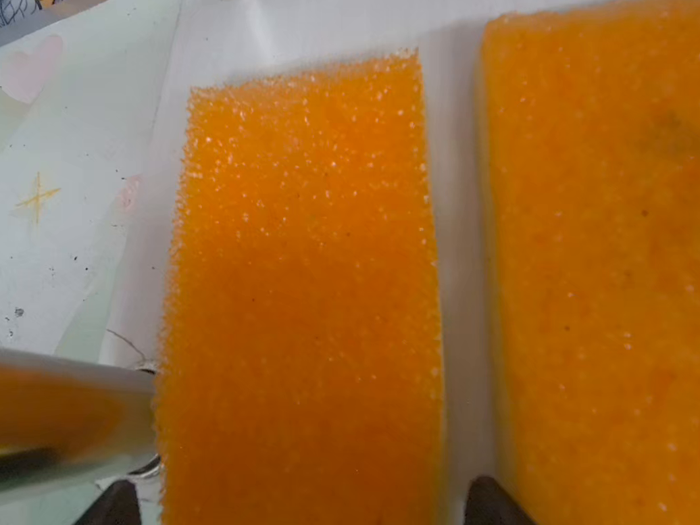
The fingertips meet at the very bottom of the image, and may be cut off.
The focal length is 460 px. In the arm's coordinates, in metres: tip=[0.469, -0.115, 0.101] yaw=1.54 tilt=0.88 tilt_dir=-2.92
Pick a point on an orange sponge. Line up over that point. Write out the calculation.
Orange sponge: at (301, 369)
Spot straight below the gripper: (304, 510)
Error right in the picture ~ 0.000 m
Error up in the picture ~ 0.027 m
Picture right, in the arm's axes = (cos(yaw), sin(yaw)) = (cos(1.54), sin(1.54)) = (0.031, 1.000)
Picture up, in the arm's axes = (-sin(yaw), cos(yaw)) = (-1.000, 0.031)
Move = error right * picture right + error up * picture up = 0.000 * (0.031, 1.000) + 0.027 * (-1.000, 0.031) = (-0.027, 0.001) m
Target = tip + move = (0.469, -0.115) + (-0.027, 0.001) = (0.442, -0.114) m
Distance to move = sqrt((-0.027)**2 + 0.001**2) = 0.027 m
Lined up already (within 0.02 m)? 0.027 >= 0.02, so no
